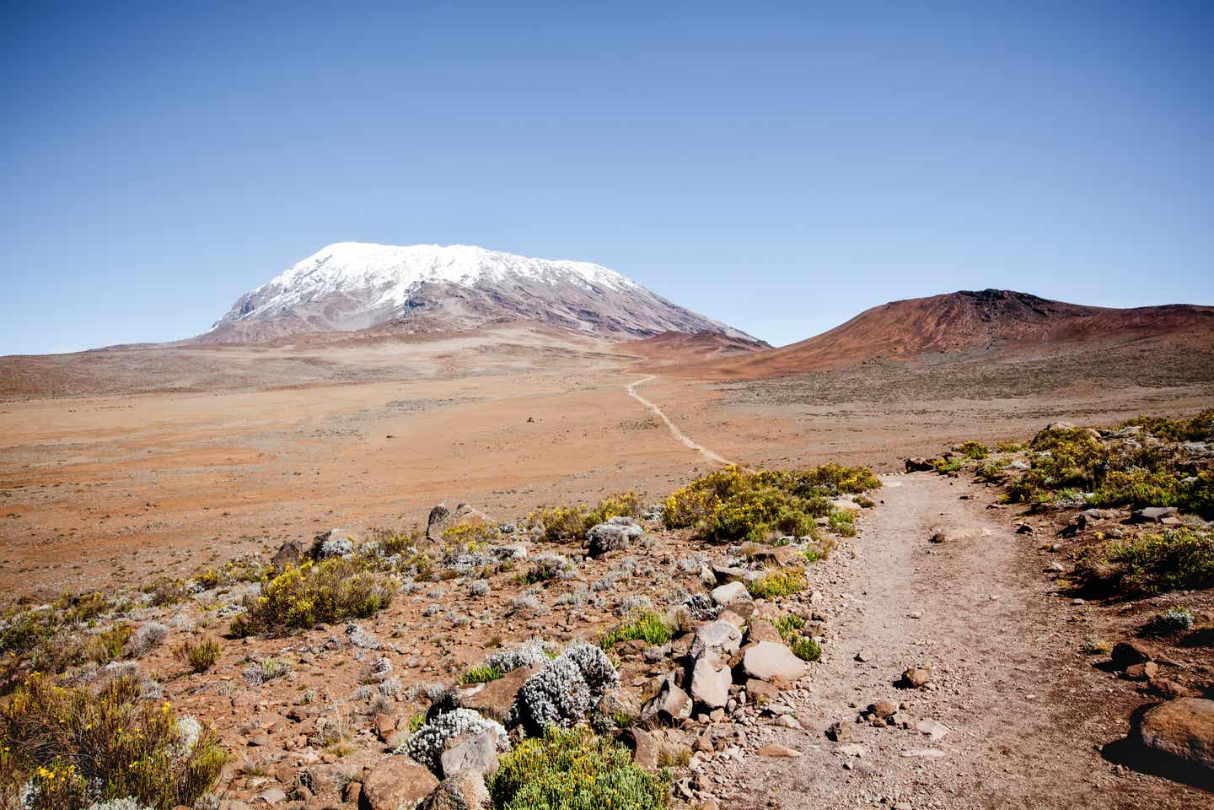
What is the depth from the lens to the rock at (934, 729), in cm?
444.5
